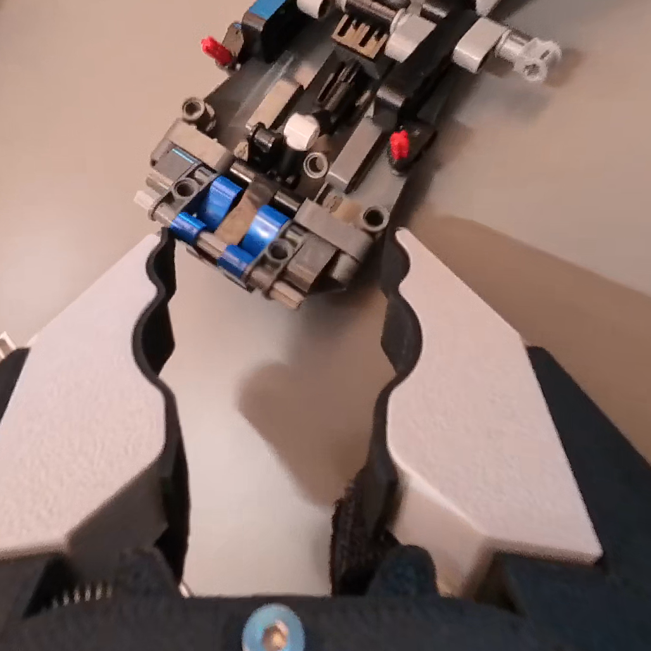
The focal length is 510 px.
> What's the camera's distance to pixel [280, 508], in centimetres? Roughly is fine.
17 centimetres
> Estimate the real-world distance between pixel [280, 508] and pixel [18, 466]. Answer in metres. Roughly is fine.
0.11 metres
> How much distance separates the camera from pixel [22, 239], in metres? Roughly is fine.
0.20 metres
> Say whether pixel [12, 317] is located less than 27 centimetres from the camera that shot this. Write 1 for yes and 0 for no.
1
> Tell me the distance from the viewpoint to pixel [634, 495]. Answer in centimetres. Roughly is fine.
7 centimetres
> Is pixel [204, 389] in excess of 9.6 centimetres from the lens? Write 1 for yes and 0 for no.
1
